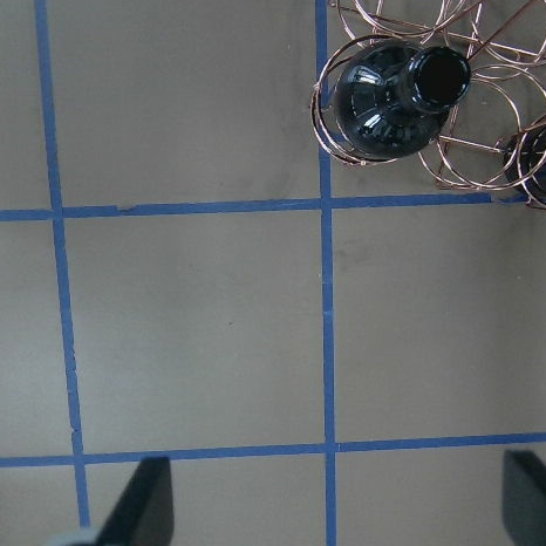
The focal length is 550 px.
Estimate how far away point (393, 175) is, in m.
0.497
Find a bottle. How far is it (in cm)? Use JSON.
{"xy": [398, 88], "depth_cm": 28.1}
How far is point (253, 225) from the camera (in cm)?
50.0
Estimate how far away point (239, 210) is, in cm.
49.8
